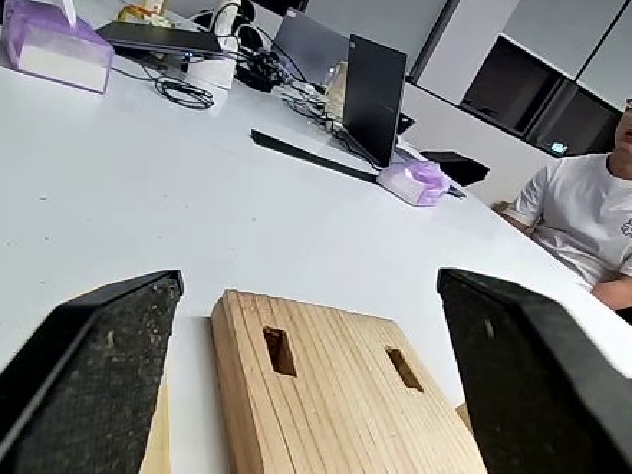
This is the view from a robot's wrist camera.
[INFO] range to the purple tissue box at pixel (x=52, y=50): 19.6 inches
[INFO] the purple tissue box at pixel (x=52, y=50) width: 2.9 inches
